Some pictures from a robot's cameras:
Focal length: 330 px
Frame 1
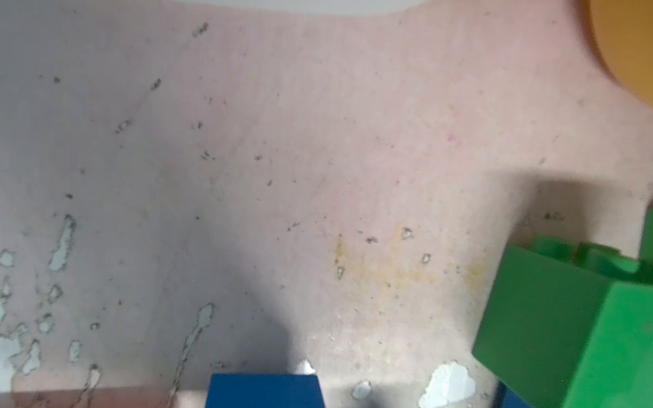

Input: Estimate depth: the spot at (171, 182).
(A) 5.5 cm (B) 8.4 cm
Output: (B)
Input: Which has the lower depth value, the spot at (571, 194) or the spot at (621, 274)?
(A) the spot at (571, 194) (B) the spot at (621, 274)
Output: (B)
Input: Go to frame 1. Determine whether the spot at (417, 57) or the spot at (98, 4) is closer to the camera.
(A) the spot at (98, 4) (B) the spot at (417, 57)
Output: (A)
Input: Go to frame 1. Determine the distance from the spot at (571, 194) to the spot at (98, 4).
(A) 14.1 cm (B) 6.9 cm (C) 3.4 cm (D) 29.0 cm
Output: (A)
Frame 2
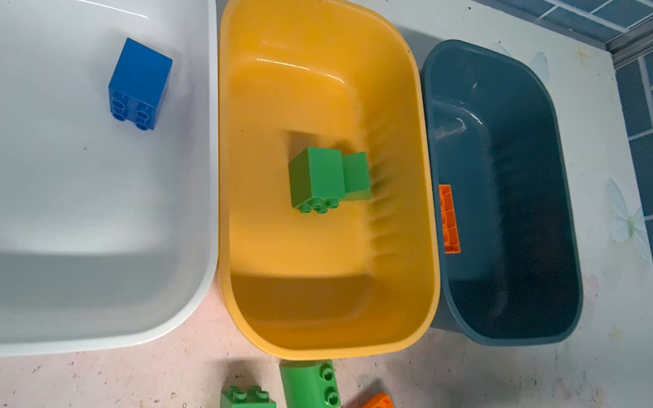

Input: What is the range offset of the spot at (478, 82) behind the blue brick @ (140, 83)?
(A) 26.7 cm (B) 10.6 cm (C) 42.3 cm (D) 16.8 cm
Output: (D)
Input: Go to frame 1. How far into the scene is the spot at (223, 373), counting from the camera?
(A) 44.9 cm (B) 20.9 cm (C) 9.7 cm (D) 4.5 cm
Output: (C)
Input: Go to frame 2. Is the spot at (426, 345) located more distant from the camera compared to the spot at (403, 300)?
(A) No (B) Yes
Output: (B)
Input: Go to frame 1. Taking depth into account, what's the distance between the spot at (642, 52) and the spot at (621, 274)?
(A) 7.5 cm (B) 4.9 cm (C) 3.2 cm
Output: (B)
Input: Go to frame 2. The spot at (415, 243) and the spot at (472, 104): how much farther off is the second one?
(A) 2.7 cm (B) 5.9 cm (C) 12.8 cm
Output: (C)
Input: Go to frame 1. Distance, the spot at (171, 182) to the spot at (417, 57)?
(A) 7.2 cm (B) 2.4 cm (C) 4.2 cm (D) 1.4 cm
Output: (A)
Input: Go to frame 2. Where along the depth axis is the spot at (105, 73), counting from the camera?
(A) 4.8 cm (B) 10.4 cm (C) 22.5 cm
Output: (C)
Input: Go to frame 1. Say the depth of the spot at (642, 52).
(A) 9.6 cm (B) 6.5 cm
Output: (A)
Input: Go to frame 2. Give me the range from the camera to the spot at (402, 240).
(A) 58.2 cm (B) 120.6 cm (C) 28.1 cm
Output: (C)
